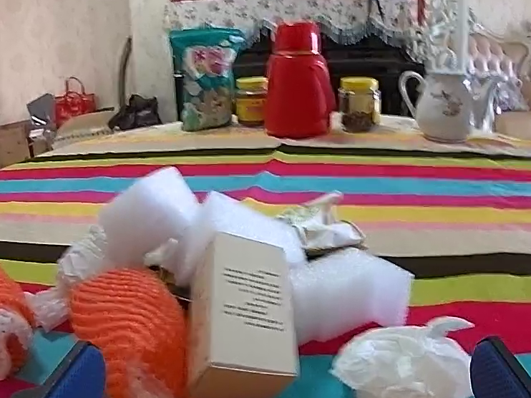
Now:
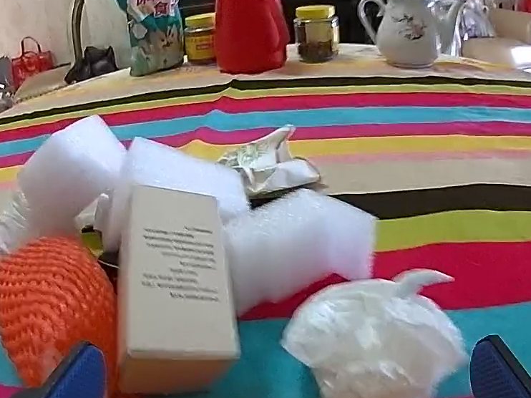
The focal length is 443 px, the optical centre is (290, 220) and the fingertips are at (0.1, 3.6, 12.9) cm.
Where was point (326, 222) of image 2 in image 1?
[371, 276]
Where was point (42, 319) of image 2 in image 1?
[133, 333]
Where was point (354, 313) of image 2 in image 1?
[391, 352]
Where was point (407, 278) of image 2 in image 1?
[438, 323]
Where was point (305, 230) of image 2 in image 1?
[353, 282]
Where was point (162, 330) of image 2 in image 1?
[238, 350]
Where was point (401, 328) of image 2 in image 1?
[433, 360]
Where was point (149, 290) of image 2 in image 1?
[229, 317]
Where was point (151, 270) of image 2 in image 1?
[230, 302]
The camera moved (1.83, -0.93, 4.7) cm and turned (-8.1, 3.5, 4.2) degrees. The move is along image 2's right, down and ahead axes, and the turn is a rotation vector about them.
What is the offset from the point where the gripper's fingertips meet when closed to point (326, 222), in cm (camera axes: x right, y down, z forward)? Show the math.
Same point in image 1: (371, 276)
Lens distortion: too large to triangulate
Depth by eye ~ 25.9 cm
Right of the camera = (x - centre x) * depth / focal length = (326 - 290) * 25.9 / 443 = 2.1 cm
Down from the camera = (y - centre y) * depth / focal length = (222 - 220) * 25.9 / 443 = 0.1 cm
Offset = (right, down, depth) - fingertips = (2.1, 0.1, 25.9) - (0.1, 3.6, 12.9) = (2.0, -3.5, 13.0) cm
Would the fingertips close on that exact spot? no
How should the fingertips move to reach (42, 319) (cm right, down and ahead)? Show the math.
Same point in image 1: (133, 333)
Lens distortion: too large to triangulate
Depth by eye ~ 17.7 cm
Right of the camera ~ -11.4 cm
Down from the camera ~ 4.6 cm
Offset = (right, down, depth) - fingertips = (-11.4, 4.6, 17.7) - (0.1, 3.6, 12.9) = (-11.5, 1.0, 4.8) cm
Would the fingertips close on that exact spot? no
